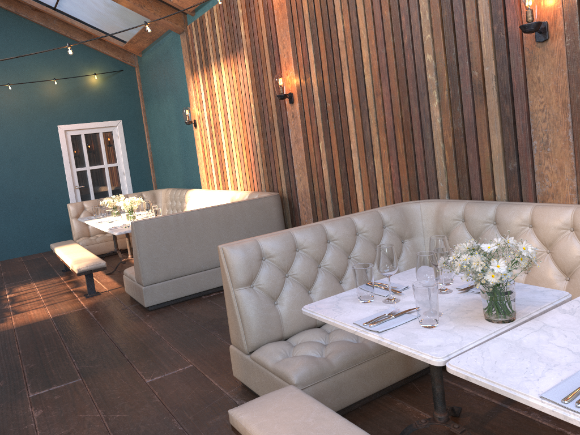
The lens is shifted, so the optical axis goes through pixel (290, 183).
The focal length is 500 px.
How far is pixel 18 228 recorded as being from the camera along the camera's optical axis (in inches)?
344

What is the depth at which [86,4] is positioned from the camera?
7933mm

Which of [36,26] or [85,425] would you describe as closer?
[85,425]

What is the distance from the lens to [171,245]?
15.6 ft

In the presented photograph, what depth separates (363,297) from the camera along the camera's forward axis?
7.09 feet

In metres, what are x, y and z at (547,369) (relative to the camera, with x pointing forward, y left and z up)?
(1.43, -0.74, -0.53)

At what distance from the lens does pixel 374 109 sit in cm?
417

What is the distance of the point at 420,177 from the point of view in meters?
3.85

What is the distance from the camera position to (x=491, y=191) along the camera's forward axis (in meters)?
3.33

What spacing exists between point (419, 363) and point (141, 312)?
2858 millimetres

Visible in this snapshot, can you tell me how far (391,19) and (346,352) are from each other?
255cm

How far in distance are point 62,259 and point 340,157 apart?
3.72m

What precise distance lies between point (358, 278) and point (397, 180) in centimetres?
204

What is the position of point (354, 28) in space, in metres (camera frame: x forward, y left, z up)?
(4.22, -0.55, 1.31)

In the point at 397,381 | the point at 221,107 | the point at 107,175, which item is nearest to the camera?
the point at 397,381

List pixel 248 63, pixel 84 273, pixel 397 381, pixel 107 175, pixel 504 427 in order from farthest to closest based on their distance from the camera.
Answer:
pixel 107 175, pixel 248 63, pixel 84 273, pixel 397 381, pixel 504 427

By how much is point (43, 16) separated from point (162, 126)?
2.79 metres

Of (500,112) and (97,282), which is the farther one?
(97,282)

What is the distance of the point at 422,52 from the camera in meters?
3.65

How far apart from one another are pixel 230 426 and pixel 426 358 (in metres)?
1.39

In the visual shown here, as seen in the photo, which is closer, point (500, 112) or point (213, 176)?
point (500, 112)

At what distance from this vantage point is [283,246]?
3.00 m

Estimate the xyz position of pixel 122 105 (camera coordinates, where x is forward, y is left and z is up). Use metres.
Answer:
(9.64, 3.22, 1.51)
